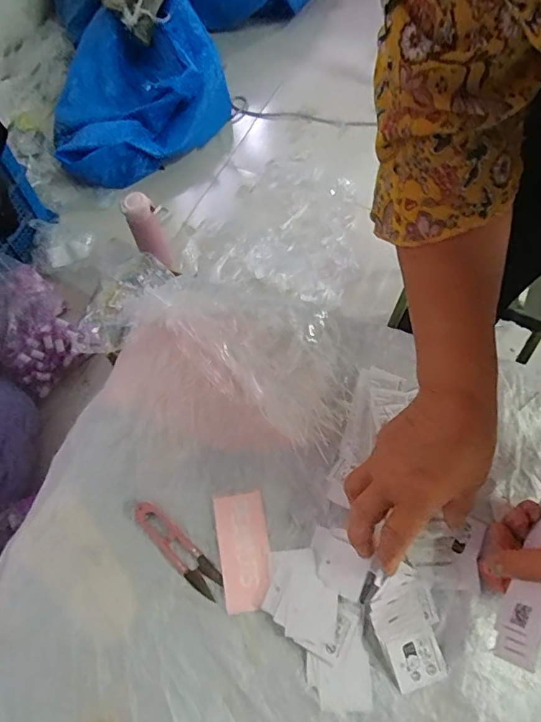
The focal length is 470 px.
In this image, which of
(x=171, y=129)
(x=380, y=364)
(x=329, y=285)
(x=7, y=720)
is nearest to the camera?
(x=7, y=720)

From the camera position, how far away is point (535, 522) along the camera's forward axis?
15.29 inches

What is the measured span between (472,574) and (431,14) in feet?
1.335

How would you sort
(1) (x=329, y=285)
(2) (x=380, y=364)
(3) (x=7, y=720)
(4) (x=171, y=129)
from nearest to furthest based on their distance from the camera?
(3) (x=7, y=720)
(2) (x=380, y=364)
(1) (x=329, y=285)
(4) (x=171, y=129)

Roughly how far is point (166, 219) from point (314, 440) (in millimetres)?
998

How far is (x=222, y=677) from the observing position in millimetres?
372

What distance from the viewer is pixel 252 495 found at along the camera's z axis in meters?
0.429

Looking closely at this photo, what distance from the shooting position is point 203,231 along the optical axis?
1211 mm

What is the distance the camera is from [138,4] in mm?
1319

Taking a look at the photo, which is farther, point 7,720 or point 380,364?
point 380,364

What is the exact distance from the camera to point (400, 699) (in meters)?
0.371

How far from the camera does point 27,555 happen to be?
0.411 meters

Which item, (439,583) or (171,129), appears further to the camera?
(171,129)

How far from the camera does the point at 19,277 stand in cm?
101.7

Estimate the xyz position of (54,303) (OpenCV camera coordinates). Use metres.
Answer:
(-0.495, -0.132, 1.079)

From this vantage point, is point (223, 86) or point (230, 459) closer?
point (230, 459)

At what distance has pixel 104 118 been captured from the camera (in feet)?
4.224

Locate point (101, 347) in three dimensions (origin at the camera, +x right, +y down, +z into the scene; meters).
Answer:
(-0.175, -0.014, 0.488)

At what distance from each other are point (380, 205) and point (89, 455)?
342 mm

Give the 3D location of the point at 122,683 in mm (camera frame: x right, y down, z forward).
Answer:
(-117, 254, 372)

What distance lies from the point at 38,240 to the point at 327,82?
1.001m

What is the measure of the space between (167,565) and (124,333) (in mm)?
232

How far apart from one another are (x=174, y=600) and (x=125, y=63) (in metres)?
1.450
